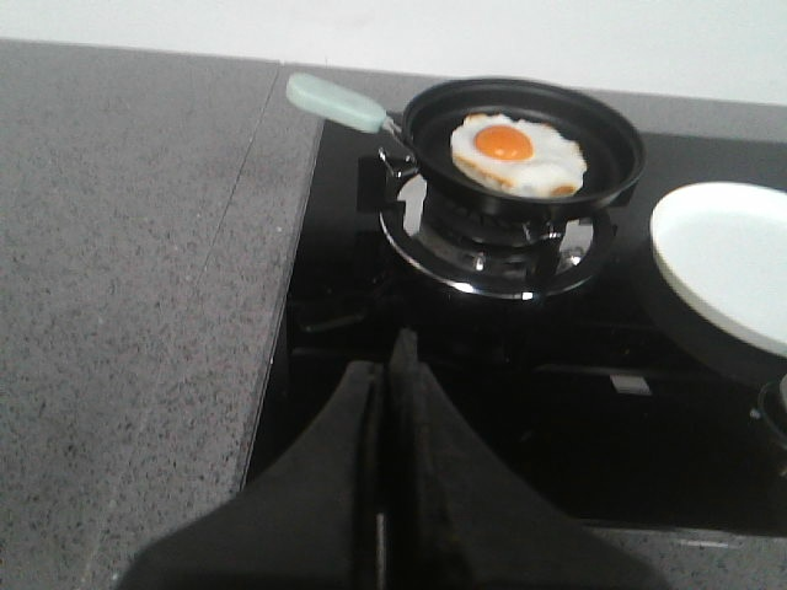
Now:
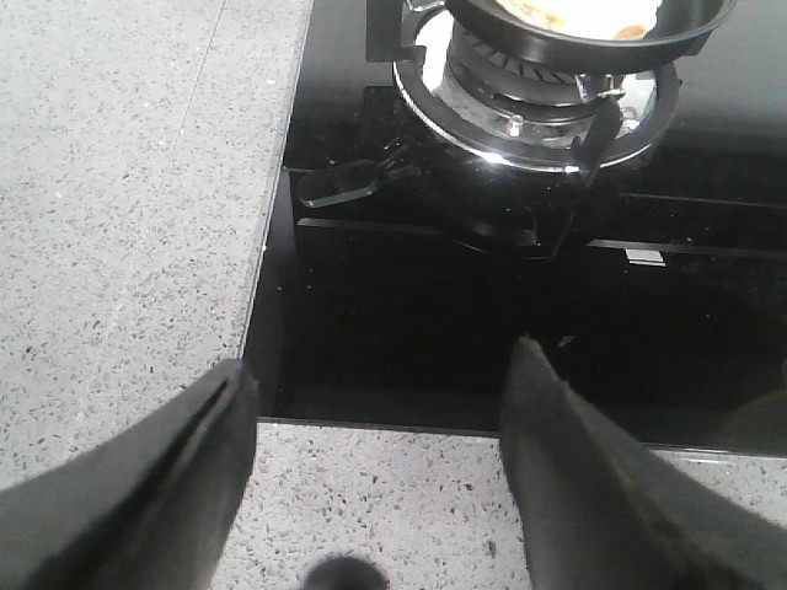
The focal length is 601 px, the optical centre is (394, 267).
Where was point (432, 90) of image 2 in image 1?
[411, 234]
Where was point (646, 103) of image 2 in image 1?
[586, 245]
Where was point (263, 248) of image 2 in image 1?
[271, 362]
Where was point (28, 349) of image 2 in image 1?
[70, 447]
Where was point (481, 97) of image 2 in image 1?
[451, 240]
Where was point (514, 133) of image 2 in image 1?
[479, 267]
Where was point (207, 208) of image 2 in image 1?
[224, 330]
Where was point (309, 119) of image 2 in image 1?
[310, 259]
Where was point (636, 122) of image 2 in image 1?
[579, 259]
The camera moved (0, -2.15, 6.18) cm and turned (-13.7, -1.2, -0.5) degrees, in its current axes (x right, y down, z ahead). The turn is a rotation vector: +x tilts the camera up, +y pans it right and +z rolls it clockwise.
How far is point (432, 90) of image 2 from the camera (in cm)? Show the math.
Same point in image 1: (411, 234)
Lens distortion: small
With the camera's turn undone = (411, 234) rotated by (13.7, 1.2, 0.5) degrees = (426, 85)
Disparity in x = 426 - 432 = -6 px, too small to triangulate
Depth: about 36.0 cm
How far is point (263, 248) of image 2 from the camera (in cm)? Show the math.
Same point in image 1: (271, 362)
Lens distortion: small
With the camera's turn undone = (271, 362) rotated by (13.7, 1.2, 0.5) degrees = (285, 216)
Disparity in y = 216 - 248 = -32 px
Pixels from centre = 216 - 267 = -51 px
Depth = (focal length * move down - pixels from centre * move ahead) / disparity = (601 * (-2.15) - (-51) * 6.18) / (-32) = (-1292.15 - (-315.18)) / (-32) = -976.97 / (-32) = 30.5 cm
